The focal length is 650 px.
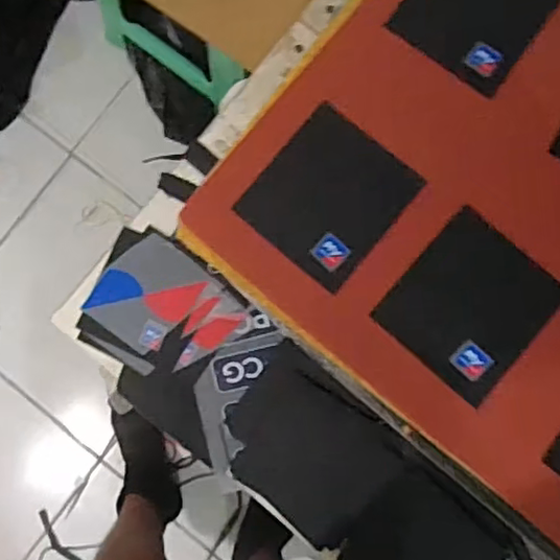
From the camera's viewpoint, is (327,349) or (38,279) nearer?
(327,349)

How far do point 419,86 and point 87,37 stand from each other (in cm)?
93.0

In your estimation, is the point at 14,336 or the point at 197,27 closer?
the point at 197,27

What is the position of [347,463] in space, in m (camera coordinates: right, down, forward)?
(0.055, 0.153, 0.577)

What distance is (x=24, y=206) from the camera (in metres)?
1.174

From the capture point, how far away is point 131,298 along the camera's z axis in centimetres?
57.5

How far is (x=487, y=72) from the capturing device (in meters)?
0.455

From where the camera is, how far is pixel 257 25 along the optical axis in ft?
2.141

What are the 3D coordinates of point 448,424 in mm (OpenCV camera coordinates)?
(108, 92, 447)

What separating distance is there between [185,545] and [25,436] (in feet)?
1.132

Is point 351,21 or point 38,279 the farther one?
point 38,279

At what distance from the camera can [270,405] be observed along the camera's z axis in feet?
1.909

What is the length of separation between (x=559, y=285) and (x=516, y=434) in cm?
10.0

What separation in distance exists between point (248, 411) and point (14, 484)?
2.588ft

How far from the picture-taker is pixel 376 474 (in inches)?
22.60

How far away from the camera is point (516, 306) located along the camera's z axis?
449 mm

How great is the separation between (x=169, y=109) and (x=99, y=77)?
0.173 meters

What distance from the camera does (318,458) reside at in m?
0.579

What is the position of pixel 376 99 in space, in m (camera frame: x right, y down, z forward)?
(0.066, -0.126, 0.454)

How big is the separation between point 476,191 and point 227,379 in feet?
0.858

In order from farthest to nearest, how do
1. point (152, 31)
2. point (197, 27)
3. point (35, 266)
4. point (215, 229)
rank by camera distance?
point (35, 266), point (152, 31), point (197, 27), point (215, 229)

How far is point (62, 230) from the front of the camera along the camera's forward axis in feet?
3.918

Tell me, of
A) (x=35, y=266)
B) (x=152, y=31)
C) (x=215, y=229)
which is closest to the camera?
(x=215, y=229)
